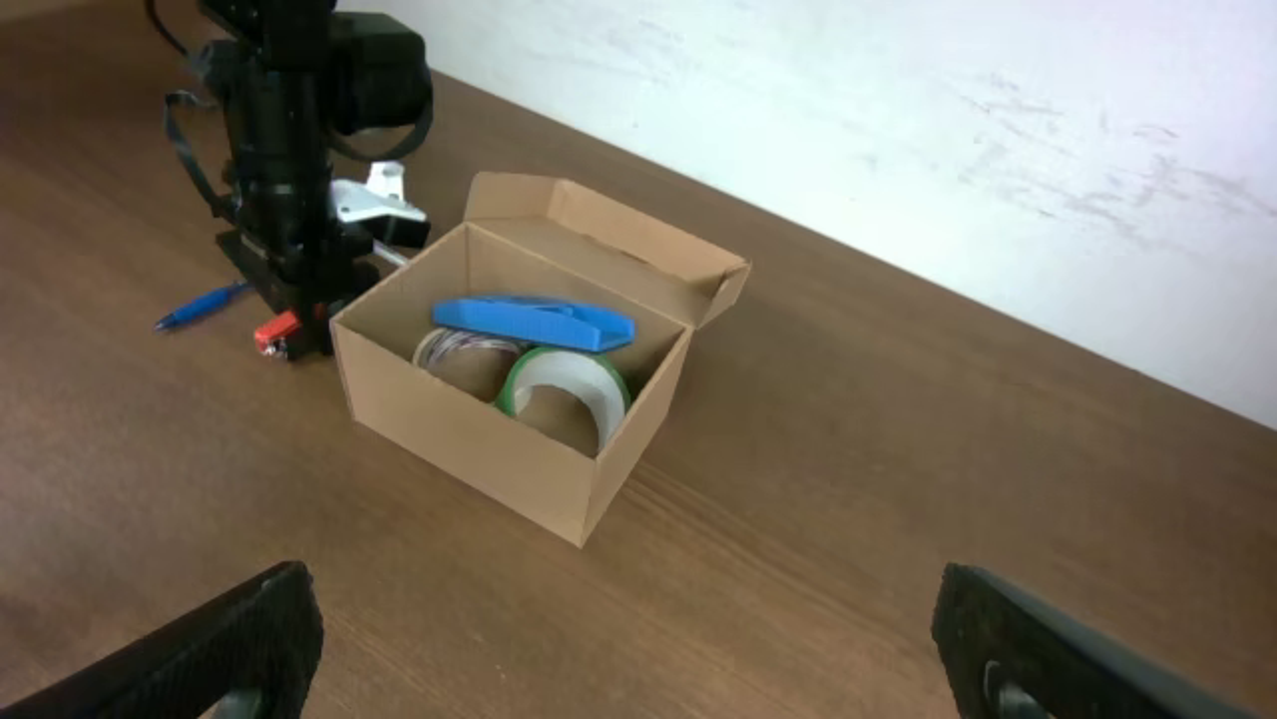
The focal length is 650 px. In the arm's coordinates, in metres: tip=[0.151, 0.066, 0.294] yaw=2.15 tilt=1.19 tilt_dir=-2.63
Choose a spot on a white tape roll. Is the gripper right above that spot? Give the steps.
White tape roll: pixel (579, 372)
Spot straight below the gripper: below the image
Gap right in the image: about 0.000 m
Gap up in the image: about 0.267 m
Image right, in the arm's axes = (cos(yaw), sin(yaw)) = (cos(2.15), sin(2.15)) = (-0.547, 0.837)
Image up, in the arm's axes = (-sin(yaw), cos(yaw)) = (-0.837, -0.547)
Move = gap right * image right + gap up * image up = 0.000 * (-0.547, 0.837) + 0.267 * (-0.837, -0.547) = (-0.223, -0.146) m
Goal = tip + move = (0.151, 0.066) + (-0.223, -0.146) = (-0.072, -0.080) m
Distance to move = sqrt((-0.223)^2 + (-0.146)^2) = 0.267 m
Lined up (within 0.02 m)? 0.267 >= 0.02, so no
